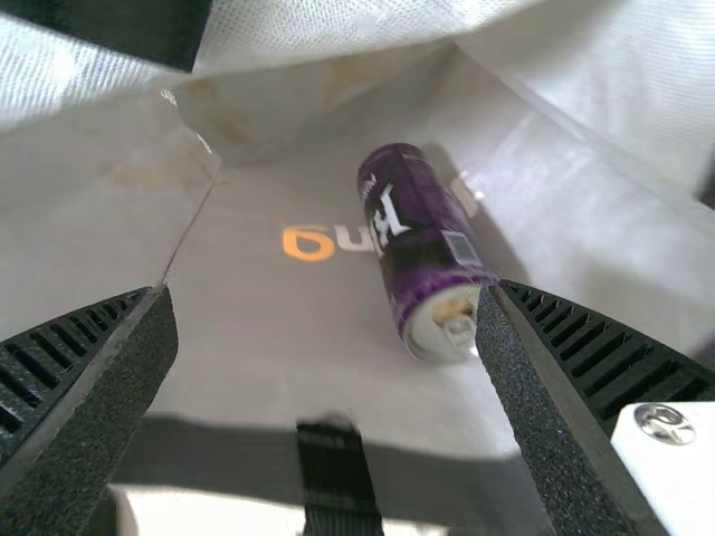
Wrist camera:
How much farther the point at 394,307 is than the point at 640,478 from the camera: 17.2 centimeters.
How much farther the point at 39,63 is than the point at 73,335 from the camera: 2.8 centimeters.
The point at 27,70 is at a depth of 11.7 centimeters.
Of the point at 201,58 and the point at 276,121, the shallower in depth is the point at 201,58.
